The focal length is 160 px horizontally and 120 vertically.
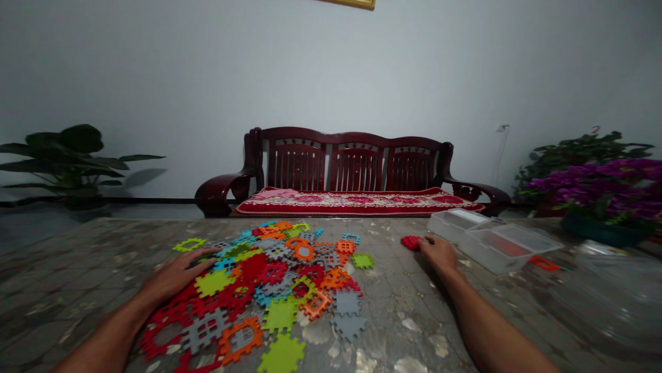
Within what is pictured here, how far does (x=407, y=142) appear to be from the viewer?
54.20 inches

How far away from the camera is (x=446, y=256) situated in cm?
37.6

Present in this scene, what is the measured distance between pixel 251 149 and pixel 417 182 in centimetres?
144.9

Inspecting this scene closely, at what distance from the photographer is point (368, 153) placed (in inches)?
54.60

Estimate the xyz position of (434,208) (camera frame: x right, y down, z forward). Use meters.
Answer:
(0.678, 0.192, 1.029)

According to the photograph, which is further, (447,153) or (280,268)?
(447,153)

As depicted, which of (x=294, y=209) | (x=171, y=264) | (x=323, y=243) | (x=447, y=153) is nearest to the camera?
(x=171, y=264)

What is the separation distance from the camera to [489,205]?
1011 millimetres

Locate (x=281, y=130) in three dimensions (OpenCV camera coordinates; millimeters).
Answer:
(-377, -577, 1291)

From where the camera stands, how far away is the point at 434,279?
364 mm

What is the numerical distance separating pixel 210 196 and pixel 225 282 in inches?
26.12

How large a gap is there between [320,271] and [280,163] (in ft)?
3.837

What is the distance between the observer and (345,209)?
963 millimetres

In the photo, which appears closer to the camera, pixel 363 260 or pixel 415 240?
pixel 363 260

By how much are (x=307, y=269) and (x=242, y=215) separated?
67.7 cm

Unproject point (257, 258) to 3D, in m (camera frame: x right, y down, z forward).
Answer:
(-0.158, 0.206, 0.373)

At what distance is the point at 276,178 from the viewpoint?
1.376 metres

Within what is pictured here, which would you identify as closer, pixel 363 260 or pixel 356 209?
pixel 363 260

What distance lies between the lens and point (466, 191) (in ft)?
4.123

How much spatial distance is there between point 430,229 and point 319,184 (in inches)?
38.34

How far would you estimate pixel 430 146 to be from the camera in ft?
4.692

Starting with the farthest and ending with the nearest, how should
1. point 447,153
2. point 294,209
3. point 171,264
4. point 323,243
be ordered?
point 447,153 → point 294,209 → point 323,243 → point 171,264

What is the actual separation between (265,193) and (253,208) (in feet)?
0.925
